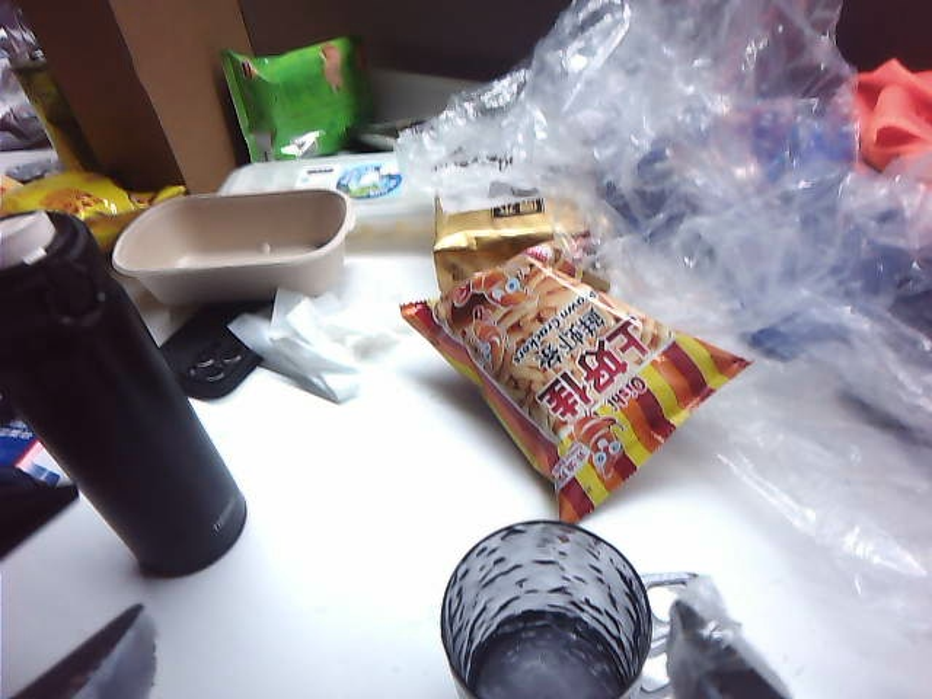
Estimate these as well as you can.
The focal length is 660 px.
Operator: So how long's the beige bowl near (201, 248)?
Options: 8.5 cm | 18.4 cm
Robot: 18.4 cm
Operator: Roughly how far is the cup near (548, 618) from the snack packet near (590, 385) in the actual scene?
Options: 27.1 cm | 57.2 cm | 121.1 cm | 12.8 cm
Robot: 12.8 cm
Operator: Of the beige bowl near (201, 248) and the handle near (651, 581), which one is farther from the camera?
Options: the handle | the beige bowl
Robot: the beige bowl
